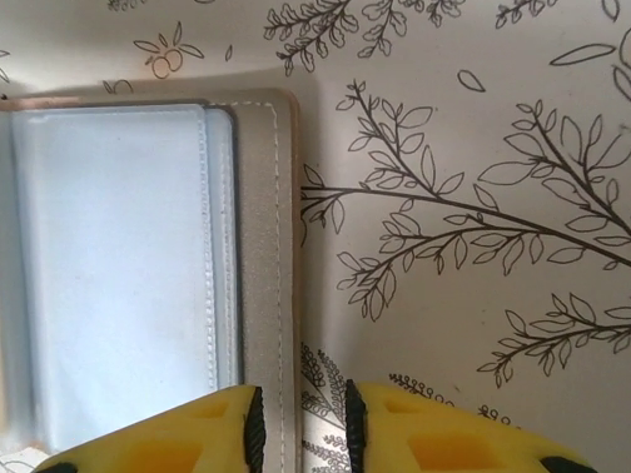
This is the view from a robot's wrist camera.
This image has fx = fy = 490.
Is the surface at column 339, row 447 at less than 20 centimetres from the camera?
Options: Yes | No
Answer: Yes
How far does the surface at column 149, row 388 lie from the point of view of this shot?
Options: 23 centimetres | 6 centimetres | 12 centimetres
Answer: 12 centimetres
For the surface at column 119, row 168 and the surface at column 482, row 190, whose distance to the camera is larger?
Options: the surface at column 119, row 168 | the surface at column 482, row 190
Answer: the surface at column 119, row 168
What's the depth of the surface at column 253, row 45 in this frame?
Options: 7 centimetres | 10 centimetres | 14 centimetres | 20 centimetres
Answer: 10 centimetres
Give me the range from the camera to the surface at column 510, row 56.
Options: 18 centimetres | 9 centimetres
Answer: 9 centimetres
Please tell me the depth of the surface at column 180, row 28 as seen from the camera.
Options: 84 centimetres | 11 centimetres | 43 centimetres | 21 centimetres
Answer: 11 centimetres
